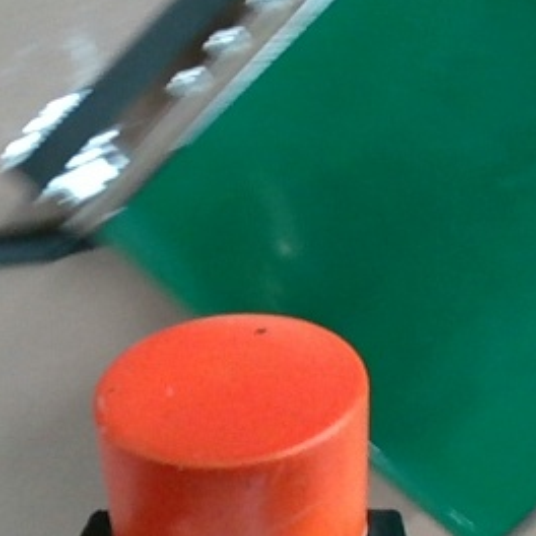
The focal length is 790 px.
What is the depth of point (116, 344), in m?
0.272
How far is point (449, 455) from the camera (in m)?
0.226
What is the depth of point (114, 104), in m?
0.191
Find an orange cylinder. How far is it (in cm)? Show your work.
Pixel: (230, 417)
Edges: (113, 524), (365, 523)
Apparent size = sqrt((365 - 113)^2 + (524 - 523)^2) = 252 px
Physical size: about 4.2 cm
Distance from the camera = focal length * physical size / apparent size = 790 * 4.2 / 252 = 13.2 cm
